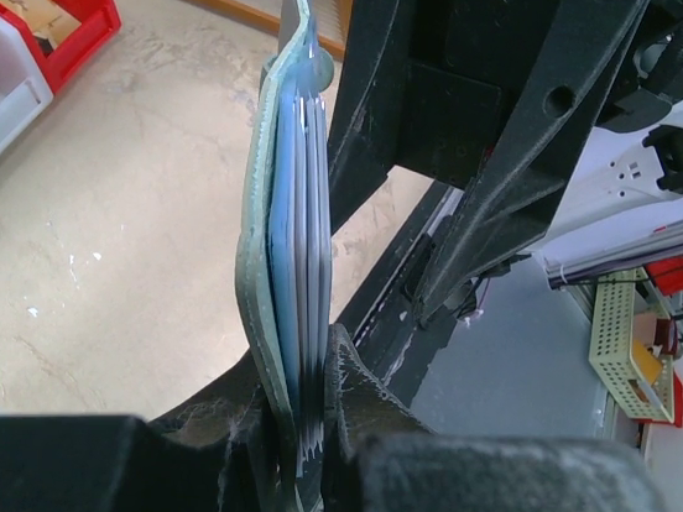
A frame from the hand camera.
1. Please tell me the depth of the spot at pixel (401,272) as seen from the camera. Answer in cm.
roughly 70.0 centimetres
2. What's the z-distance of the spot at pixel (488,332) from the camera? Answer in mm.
roughly 789 millimetres
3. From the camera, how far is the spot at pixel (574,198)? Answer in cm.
roughly 54.7 centimetres
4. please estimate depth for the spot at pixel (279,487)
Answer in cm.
roughly 11.9 centimetres
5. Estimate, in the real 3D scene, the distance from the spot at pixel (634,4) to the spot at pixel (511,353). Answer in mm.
roughly 747 millimetres
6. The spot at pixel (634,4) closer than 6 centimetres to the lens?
no
